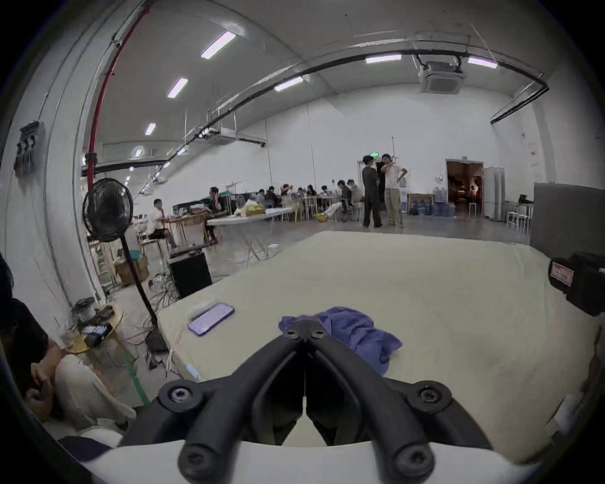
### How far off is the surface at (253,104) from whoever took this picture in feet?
20.6 feet.

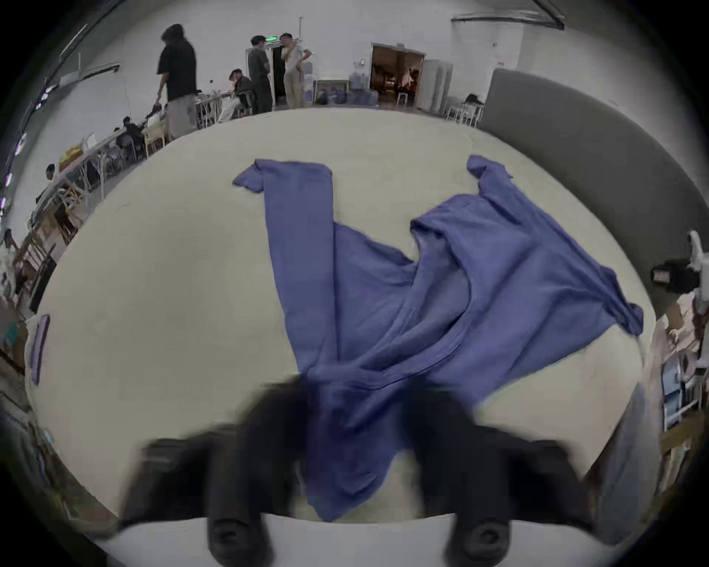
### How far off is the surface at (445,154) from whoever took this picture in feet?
1.4 feet.

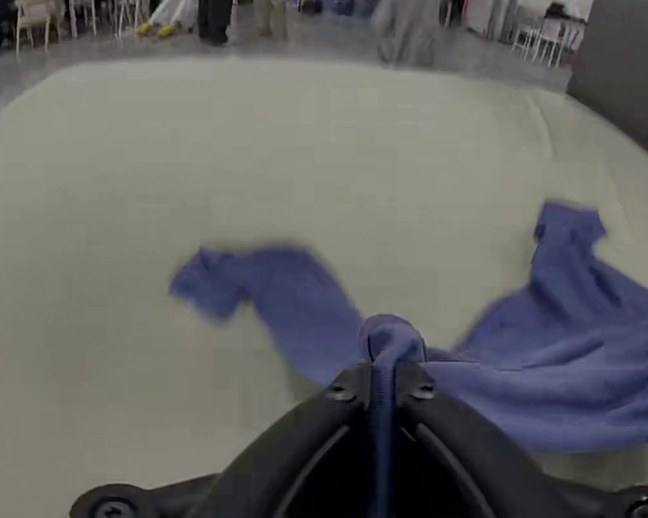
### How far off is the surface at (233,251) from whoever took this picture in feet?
1.5 feet.

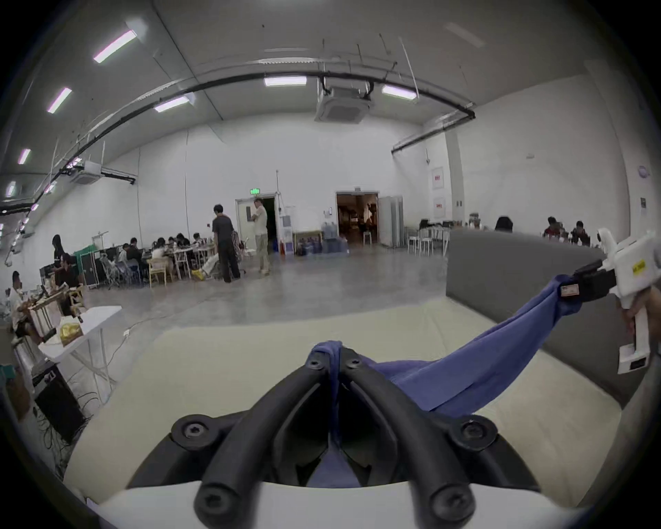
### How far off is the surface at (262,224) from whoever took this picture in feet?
13.0 feet.

